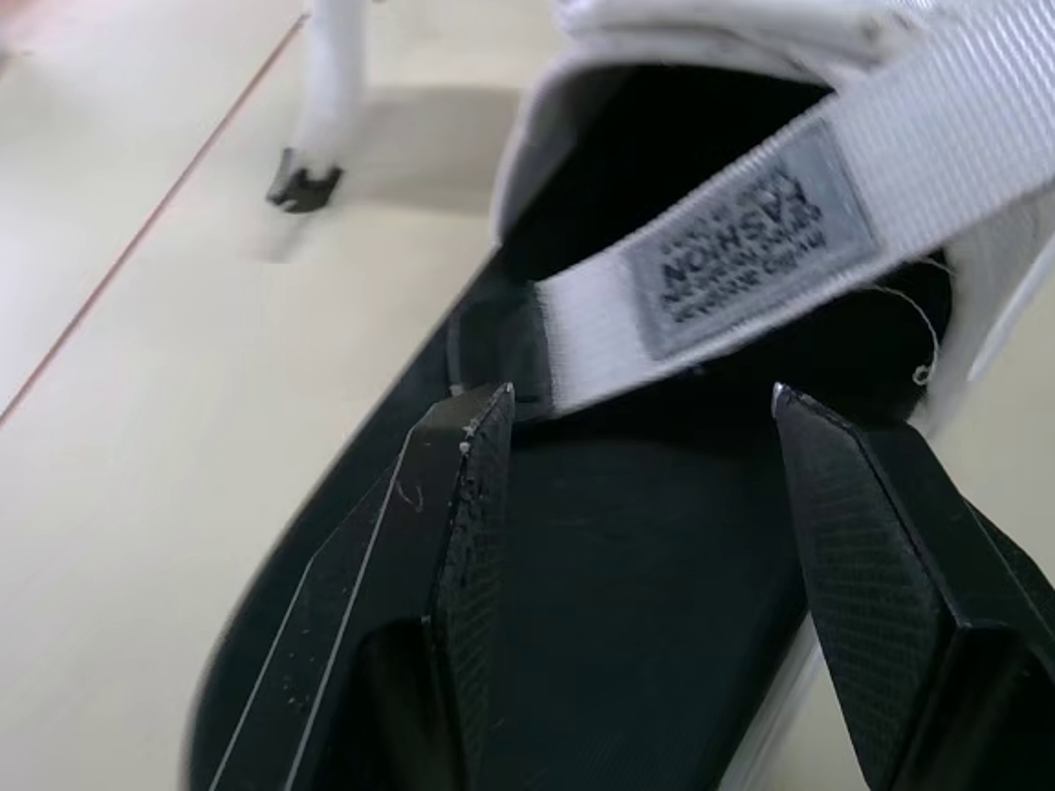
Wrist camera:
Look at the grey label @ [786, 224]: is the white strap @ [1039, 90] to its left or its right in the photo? right
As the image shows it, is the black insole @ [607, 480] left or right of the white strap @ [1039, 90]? left
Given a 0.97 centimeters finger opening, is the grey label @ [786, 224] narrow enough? no
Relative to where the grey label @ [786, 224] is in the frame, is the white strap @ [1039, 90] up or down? up
